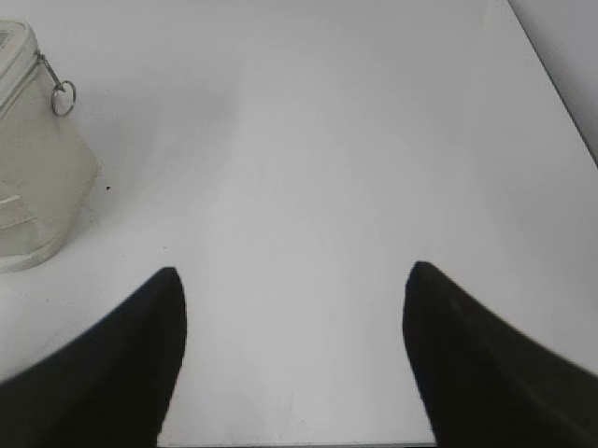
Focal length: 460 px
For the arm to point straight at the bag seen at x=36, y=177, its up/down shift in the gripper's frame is 4.5 centimetres down.
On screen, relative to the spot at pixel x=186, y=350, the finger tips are higher.
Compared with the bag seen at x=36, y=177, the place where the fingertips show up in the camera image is lower.
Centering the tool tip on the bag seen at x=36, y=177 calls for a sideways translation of 18.3 centimetres to the left.
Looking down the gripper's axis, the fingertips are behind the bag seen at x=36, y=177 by 21.8 centimetres.
